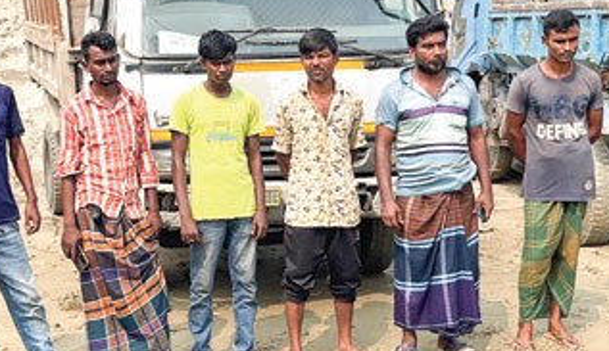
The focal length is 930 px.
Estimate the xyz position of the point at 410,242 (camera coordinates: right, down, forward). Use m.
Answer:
(0.51, 0.32, 4.45)

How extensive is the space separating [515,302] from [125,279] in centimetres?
251

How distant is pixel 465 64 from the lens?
9.11 meters

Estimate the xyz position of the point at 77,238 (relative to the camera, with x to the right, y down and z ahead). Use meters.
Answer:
(-1.00, 0.28, 4.21)

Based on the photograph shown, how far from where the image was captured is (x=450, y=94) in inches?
172

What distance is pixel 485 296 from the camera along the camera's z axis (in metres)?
5.79

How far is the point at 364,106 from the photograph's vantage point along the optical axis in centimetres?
490

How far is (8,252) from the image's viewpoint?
4168 mm

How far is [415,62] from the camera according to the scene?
440cm

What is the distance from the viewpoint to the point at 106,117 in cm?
420

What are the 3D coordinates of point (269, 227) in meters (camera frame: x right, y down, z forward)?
(-0.19, 0.29, 5.25)

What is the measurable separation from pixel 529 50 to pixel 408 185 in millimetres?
3706

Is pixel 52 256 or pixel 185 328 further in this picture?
pixel 52 256

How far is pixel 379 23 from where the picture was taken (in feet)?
17.9

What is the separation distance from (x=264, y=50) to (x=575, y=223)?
1.94m

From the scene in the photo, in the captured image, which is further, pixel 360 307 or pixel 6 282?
pixel 360 307

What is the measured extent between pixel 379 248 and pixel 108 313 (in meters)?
2.30

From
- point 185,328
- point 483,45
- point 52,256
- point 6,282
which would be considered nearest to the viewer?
point 6,282

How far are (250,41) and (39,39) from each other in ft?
15.9

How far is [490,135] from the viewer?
9.29 meters

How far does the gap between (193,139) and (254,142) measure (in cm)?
29

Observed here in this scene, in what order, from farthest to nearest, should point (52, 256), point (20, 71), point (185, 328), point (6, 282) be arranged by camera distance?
point (20, 71) → point (52, 256) → point (185, 328) → point (6, 282)

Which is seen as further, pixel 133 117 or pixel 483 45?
pixel 483 45
